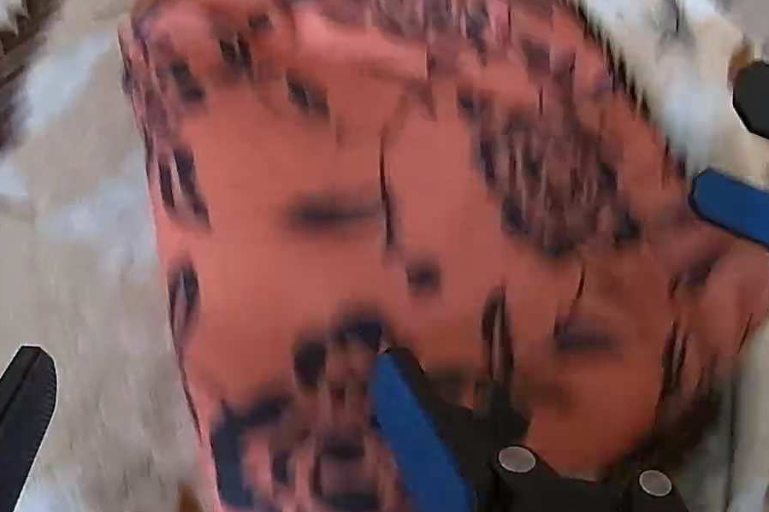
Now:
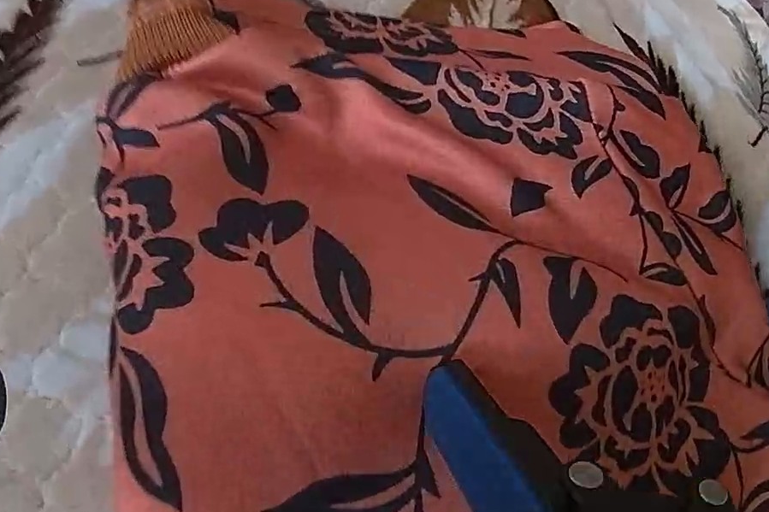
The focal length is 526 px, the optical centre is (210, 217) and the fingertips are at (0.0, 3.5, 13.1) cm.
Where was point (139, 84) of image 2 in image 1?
[156, 9]
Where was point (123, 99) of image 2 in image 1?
[147, 28]
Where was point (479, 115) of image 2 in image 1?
[406, 32]
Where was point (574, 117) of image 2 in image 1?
[478, 32]
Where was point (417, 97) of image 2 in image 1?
[358, 20]
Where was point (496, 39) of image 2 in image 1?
out of view
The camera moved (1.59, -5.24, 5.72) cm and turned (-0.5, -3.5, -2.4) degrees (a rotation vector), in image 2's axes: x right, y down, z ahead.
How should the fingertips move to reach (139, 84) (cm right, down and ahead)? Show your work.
Same point in image 1: (156, 9)
Lens distortion: too large to triangulate
Depth by eye ≈ 16.9 cm
Right of the camera ≈ -2.4 cm
Down from the camera ≈ -4.4 cm
Offset = (right, down, depth) - fingertips = (-2.4, -4.4, 16.9) - (0.0, 3.5, 13.1) = (-2.4, -7.9, 3.8) cm
Between the fingers? no
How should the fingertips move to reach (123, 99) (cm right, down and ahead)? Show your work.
Same point in image 1: (147, 28)
Lens distortion: too large to triangulate
Depth by eye ≈ 16.8 cm
Right of the camera ≈ -2.9 cm
Down from the camera ≈ -3.9 cm
Offset = (right, down, depth) - fingertips = (-2.9, -3.9, 16.8) - (0.0, 3.5, 13.1) = (-2.9, -7.4, 3.7) cm
Between the fingers? no
